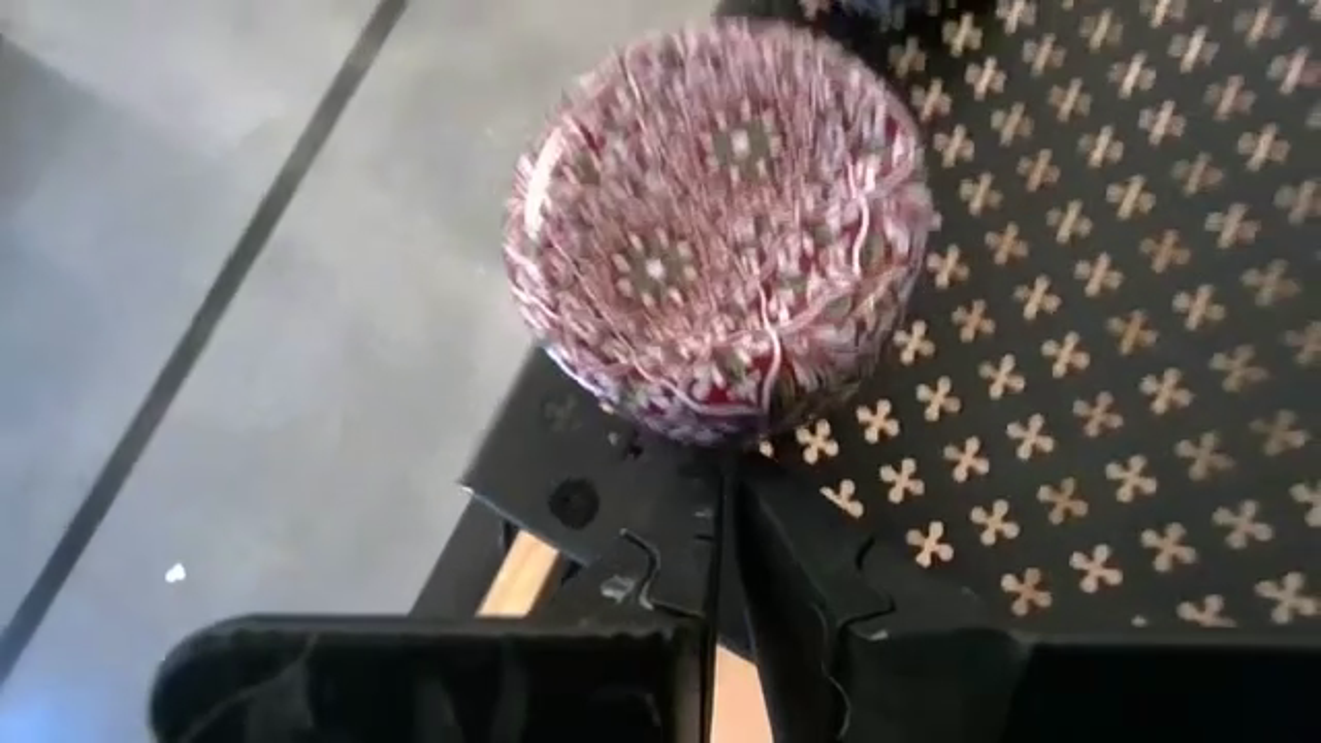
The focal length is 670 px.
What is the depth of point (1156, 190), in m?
0.103
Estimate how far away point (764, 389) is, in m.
0.075
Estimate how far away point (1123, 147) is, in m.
0.105
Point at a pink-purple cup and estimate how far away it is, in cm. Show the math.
Position in the image: (711, 228)
Opposite edges: (598, 399), (846, 51)
Apparent size = √((846 − 598)² + (399 − 51)²) = 427 px
Real size ≈ 5.0 cm
Distance = focal length × real size / apparent size = 670 × 5.0 / 427 = 7.8 cm
